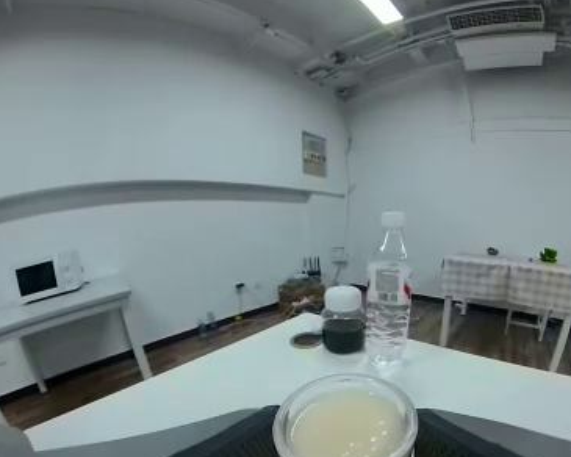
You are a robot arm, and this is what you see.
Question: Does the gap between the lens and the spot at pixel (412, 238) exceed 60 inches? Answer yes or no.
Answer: Yes.

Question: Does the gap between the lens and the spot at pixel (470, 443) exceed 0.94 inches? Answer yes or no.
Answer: Yes.

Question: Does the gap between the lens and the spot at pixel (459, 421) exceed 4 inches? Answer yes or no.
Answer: No.

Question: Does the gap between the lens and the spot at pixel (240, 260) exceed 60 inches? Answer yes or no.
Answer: Yes.

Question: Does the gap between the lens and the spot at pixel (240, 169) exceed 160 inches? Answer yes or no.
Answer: No.

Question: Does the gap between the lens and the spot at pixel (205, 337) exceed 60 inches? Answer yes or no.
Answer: Yes.

